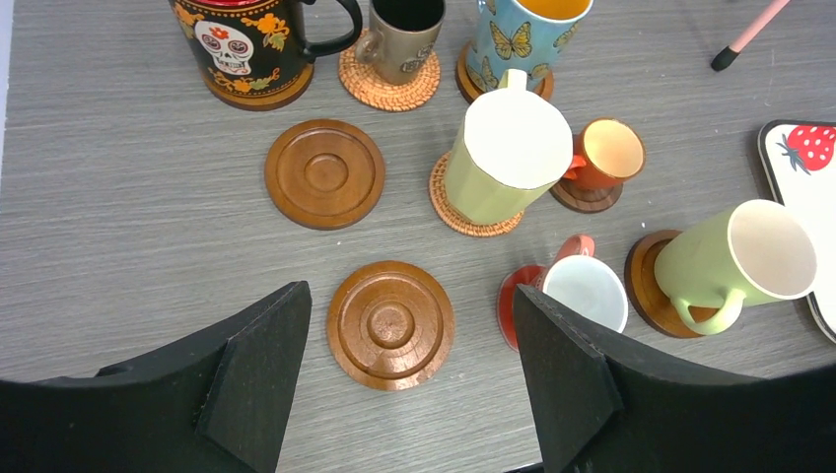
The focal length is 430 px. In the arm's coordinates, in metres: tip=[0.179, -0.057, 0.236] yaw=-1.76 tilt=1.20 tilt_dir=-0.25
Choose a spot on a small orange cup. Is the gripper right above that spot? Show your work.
Small orange cup: pixel (607, 162)
Spot straight below the gripper: (371, 343)
Gap right in the image ≈ 0.207 m
Gap up in the image ≈ 0.158 m
Image right, in the arm's axes = (cos(yaw), sin(yaw)) = (cos(-1.76), sin(-1.76)) = (-0.188, -0.982)
Image up, in the arm's axes = (-sin(yaw), cos(yaw)) = (0.982, -0.188)
Move = gap right * image right + gap up * image up = 0.207 * (-0.188, -0.982) + 0.158 * (0.982, -0.188) = (0.116, -0.233) m
Goal = tip + move = (0.179, -0.057) + (0.116, -0.233) = (0.295, -0.290) m
Distance to move = sqrt(0.116^2 + (-0.233)^2) = 0.260 m
Lined up (within 0.02 m)? 0.260 >= 0.02, so no
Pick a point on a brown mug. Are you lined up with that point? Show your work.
Brown mug: pixel (253, 51)
Spot straight below the gripper: (371, 343)
Gap right in the image ≈ -0.106 m
Gap up in the image ≈ 0.223 m
Image right, in the arm's axes = (cos(yaw), sin(yaw)) = (cos(-1.76), sin(-1.76)) = (-0.188, -0.982)
Image up, in the arm's axes = (-sin(yaw), cos(yaw)) = (0.982, -0.188)
Move = gap right * image right + gap up * image up = -0.106 * (-0.188, -0.982) + 0.223 * (0.982, -0.188) = (0.239, 0.062) m
Goal = tip + move = (0.179, -0.057) + (0.239, 0.062) = (0.418, 0.005) m
Distance to move = sqrt(0.239^2 + 0.062^2) = 0.247 m
Lined up (within 0.02 m)? 0.247 >= 0.02, so no
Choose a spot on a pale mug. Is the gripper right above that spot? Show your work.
Pale mug: pixel (756, 232)
Spot straight below the gripper: (371, 343)
Gap right in the image ≈ 0.323 m
Gap up in the image ≈ 0.088 m
Image right, in the arm's axes = (cos(yaw), sin(yaw)) = (cos(-1.76), sin(-1.76)) = (-0.188, -0.982)
Image up, in the arm's axes = (-sin(yaw), cos(yaw)) = (0.982, -0.188)
Move = gap right * image right + gap up * image up = 0.323 * (-0.188, -0.982) + 0.088 * (0.982, -0.188) = (0.026, -0.334) m
Goal = tip + move = (0.179, -0.057) + (0.026, -0.334) = (0.205, -0.391) m
Distance to move = sqrt(0.026^2 + (-0.334)^2) = 0.335 m
Lined up (within 0.02 m)? 0.335 >= 0.02, so no
